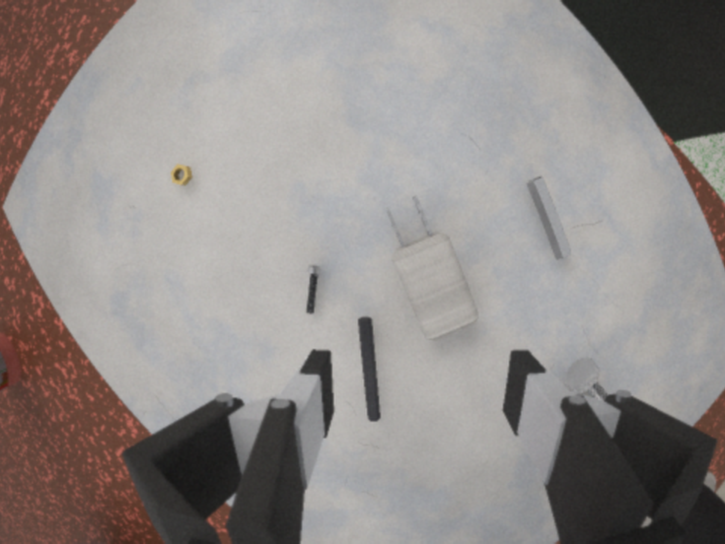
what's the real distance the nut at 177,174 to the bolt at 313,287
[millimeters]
91 millimetres
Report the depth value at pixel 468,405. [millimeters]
174 millimetres
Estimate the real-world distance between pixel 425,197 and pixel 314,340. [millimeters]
86 millimetres
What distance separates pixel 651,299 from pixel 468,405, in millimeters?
122 millimetres
